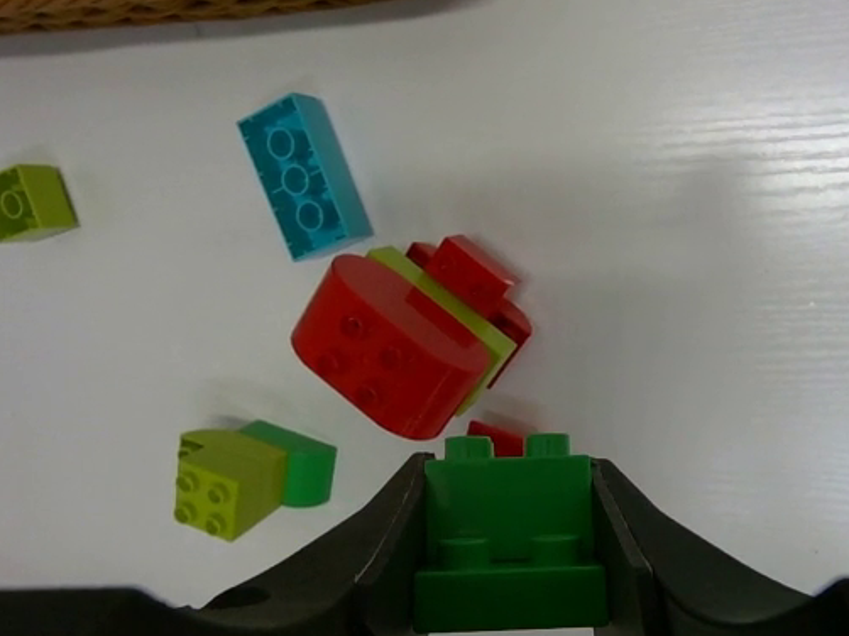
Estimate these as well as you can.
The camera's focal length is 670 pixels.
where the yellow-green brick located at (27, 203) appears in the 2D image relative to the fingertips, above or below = above
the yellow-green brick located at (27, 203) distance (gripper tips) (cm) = 32.1
